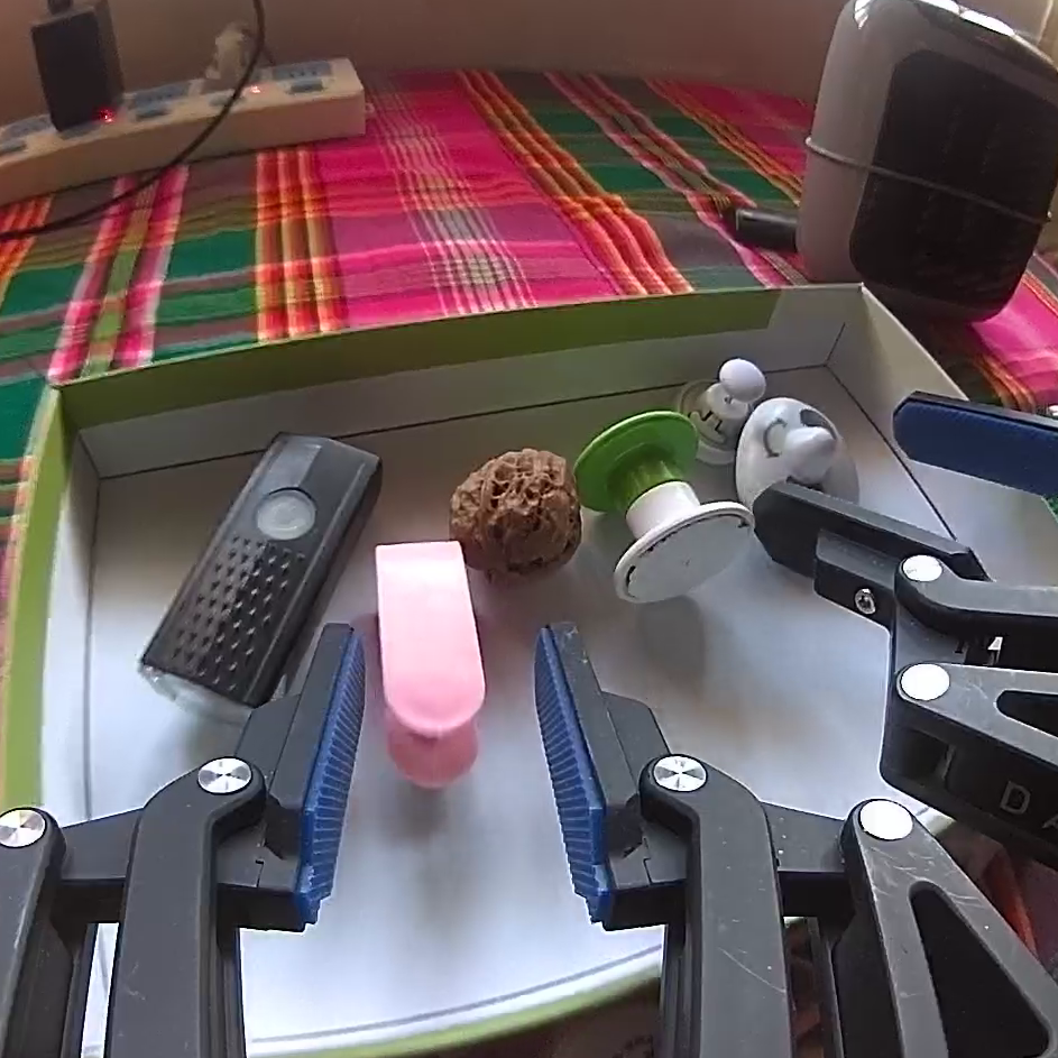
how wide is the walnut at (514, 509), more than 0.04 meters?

No

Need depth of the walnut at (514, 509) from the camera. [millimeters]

Around 138 millimeters.

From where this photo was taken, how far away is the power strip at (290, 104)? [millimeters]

Its depth is about 306 millimeters.

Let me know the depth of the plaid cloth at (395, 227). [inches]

10.3 inches or so.

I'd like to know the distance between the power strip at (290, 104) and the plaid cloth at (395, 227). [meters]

Straight line: 0.113 meters.

